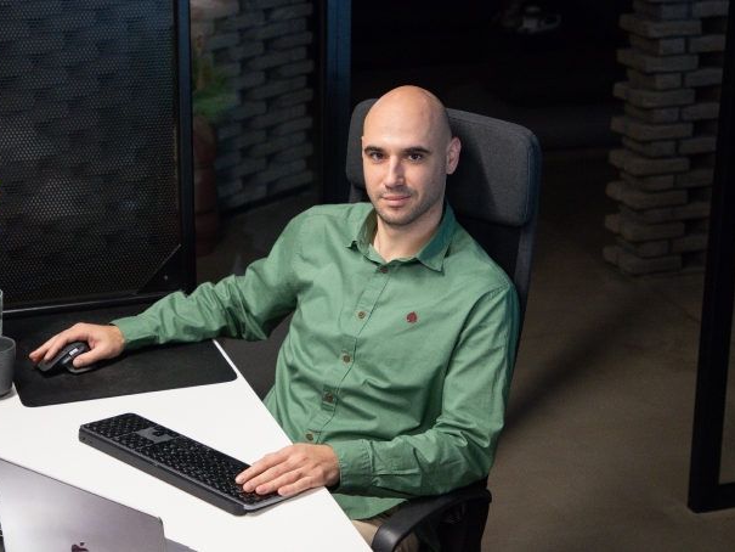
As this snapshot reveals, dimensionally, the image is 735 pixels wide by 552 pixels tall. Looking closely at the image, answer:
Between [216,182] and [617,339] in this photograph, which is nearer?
[216,182]

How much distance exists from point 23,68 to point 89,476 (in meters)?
1.00

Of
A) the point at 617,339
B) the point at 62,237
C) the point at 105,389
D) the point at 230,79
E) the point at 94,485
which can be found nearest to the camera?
the point at 94,485

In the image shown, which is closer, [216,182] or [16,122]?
[16,122]

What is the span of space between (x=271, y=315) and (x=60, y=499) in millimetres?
1010

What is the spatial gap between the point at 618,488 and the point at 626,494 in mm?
33

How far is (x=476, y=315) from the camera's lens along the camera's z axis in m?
1.98

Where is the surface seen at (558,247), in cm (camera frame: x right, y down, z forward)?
(87, -13, 506)

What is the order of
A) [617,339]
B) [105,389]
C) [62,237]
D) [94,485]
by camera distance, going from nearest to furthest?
[94,485] → [105,389] → [62,237] → [617,339]

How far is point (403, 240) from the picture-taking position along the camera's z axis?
2.13m

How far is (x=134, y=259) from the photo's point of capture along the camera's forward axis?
2.51 meters

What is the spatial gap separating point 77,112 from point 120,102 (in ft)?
0.31

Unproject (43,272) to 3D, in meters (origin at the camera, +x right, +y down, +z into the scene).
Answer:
(-0.72, -0.01, 2.46)

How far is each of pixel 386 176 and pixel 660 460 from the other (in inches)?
66.5

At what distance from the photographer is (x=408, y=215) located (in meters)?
2.07

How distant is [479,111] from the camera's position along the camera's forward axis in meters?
6.91

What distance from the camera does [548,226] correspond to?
17.5ft

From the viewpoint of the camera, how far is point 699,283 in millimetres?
4569

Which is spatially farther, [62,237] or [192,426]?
[62,237]

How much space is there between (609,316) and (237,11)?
2084 mm

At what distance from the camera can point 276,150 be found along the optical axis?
310 centimetres

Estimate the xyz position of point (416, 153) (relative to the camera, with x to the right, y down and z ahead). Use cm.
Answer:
(9, -23, 207)

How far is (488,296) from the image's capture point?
6.52ft
